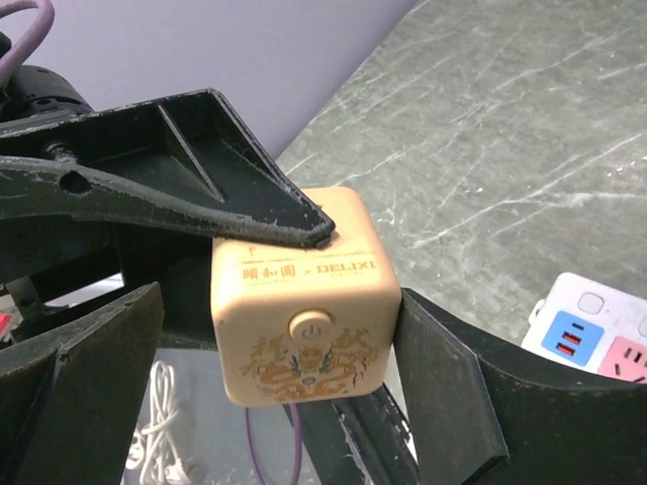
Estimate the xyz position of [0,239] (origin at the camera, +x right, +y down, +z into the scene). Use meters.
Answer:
(-0.116, -0.001, 0.148)

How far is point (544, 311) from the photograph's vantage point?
0.378 meters

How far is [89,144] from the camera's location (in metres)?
0.144

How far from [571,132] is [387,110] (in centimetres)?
23.9

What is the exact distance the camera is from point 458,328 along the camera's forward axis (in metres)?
0.104

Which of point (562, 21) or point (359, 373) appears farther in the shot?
point (562, 21)

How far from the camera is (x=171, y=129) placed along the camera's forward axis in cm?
15.3

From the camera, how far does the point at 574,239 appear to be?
41.3 centimetres

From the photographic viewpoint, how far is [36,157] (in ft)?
0.444

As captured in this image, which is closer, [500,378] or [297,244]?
[500,378]

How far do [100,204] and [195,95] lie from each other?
2.29 inches

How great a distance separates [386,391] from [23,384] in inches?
17.11

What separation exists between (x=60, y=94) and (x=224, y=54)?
0.443m

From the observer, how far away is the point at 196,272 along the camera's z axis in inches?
7.30

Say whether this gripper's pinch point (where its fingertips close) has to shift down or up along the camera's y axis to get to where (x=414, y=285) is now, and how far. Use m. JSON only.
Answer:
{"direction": "down", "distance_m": 0.030}

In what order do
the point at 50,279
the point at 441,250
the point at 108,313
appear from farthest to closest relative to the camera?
the point at 441,250, the point at 50,279, the point at 108,313

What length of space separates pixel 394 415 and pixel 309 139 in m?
0.425

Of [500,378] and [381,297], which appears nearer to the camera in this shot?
[500,378]

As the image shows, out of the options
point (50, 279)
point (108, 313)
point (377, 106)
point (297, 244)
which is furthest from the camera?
point (377, 106)

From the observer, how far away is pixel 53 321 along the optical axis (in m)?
0.178

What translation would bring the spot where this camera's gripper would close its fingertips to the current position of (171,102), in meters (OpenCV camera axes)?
(-0.040, -0.069, 0.008)

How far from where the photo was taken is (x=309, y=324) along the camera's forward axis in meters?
0.124

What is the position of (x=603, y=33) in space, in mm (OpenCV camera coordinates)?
(287, -215, 466)

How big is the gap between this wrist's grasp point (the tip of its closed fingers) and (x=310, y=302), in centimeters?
3.0

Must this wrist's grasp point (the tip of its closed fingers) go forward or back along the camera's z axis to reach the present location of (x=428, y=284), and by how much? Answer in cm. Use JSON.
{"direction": "forward", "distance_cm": 33.6}

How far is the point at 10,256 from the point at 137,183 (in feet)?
0.200

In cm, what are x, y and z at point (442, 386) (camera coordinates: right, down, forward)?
(2.6, 3.2, 9.8)
